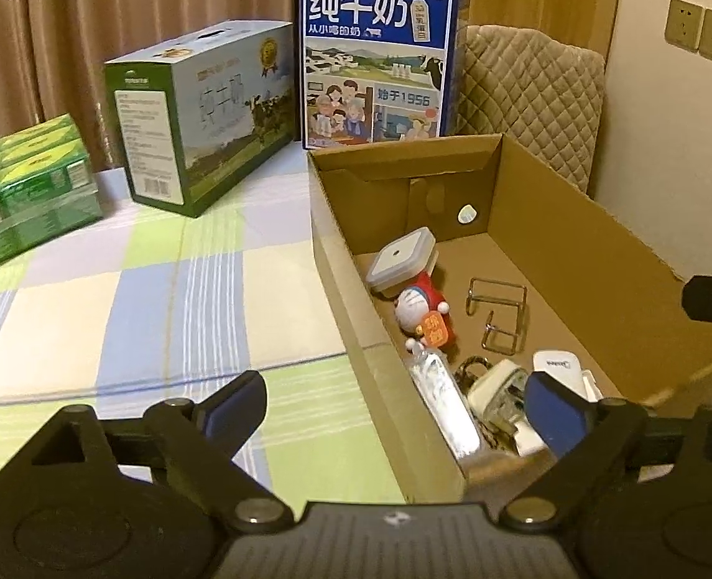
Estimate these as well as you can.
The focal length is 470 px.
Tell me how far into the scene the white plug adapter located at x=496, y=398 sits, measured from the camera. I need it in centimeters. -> 31.2 centimeters
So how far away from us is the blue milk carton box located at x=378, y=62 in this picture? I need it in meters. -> 0.586 meters
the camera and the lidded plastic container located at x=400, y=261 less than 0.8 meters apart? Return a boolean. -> True
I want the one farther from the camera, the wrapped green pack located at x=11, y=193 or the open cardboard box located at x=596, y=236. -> The wrapped green pack
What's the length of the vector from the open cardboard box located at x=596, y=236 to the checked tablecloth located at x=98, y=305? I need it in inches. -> 19.3 inches
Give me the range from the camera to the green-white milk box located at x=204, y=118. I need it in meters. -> 0.522 meters
